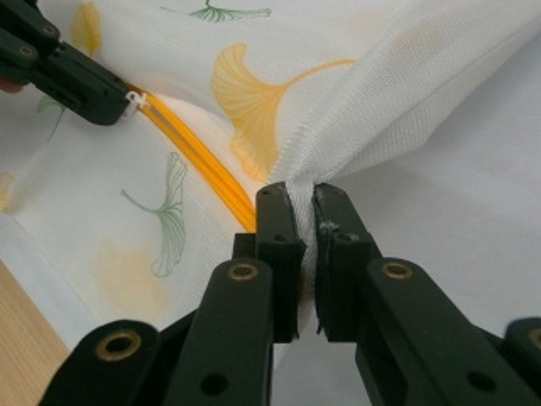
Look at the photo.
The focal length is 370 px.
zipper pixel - (198, 159)
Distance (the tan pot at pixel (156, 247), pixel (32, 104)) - tan pot not visible
